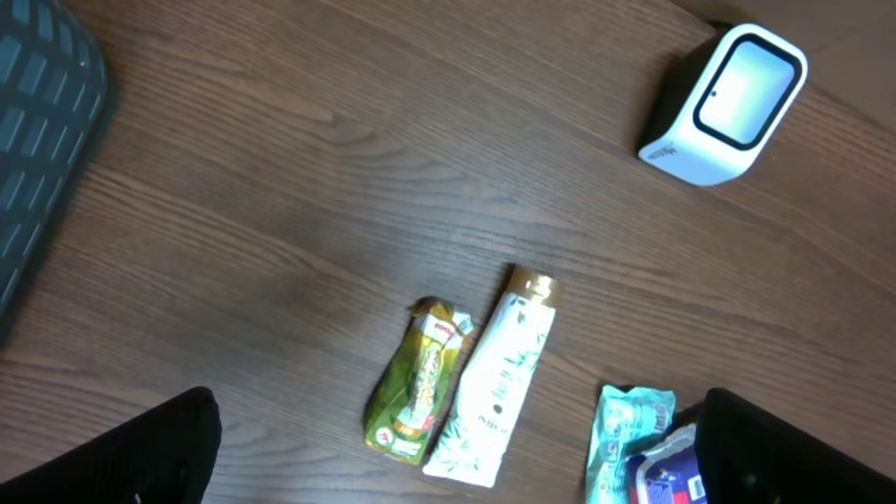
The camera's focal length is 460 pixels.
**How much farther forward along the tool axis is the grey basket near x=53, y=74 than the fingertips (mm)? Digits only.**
235

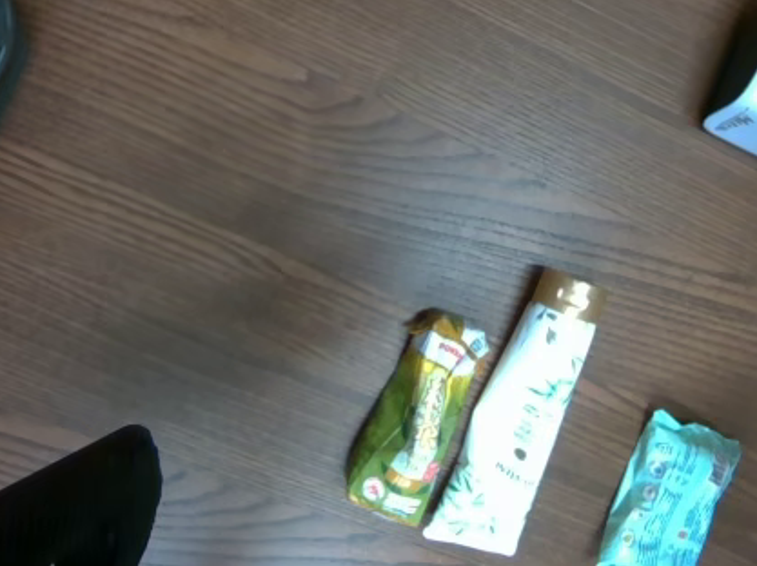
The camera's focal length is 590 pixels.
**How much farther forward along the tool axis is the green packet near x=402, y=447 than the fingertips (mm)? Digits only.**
215

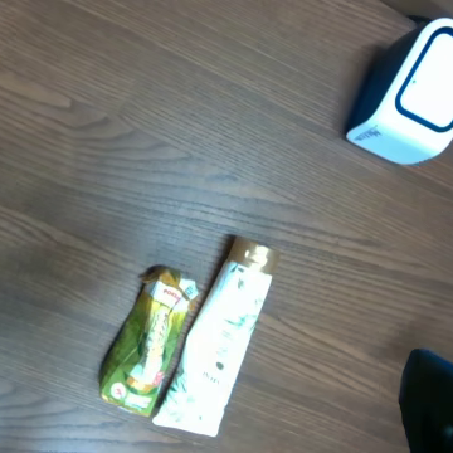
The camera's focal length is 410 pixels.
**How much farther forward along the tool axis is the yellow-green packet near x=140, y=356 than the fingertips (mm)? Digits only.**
216

